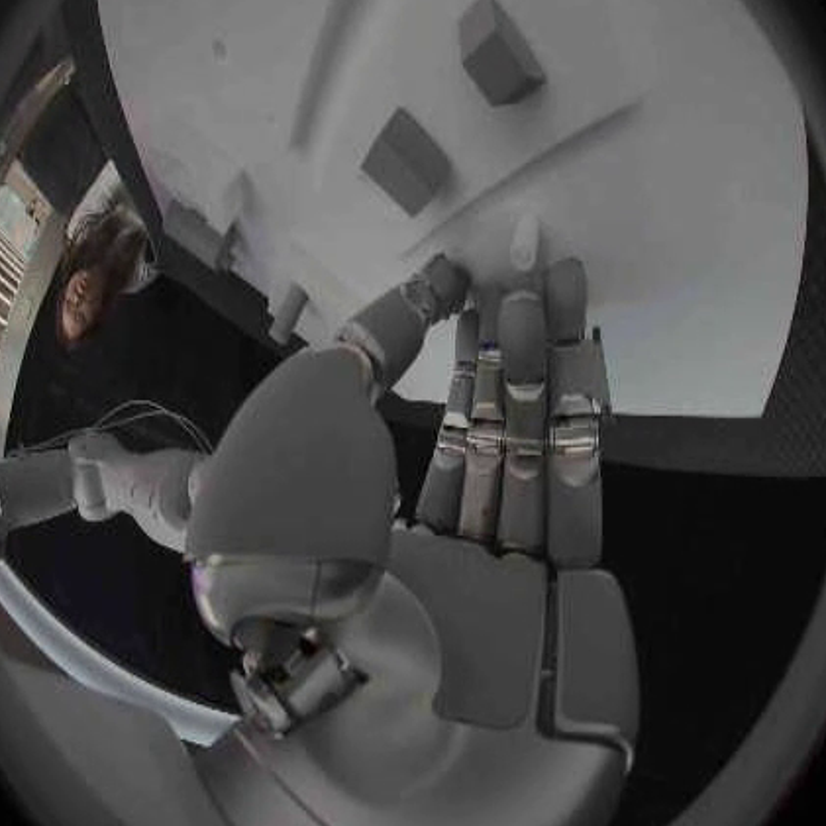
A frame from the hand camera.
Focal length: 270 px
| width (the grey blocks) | 2.2 cm. |
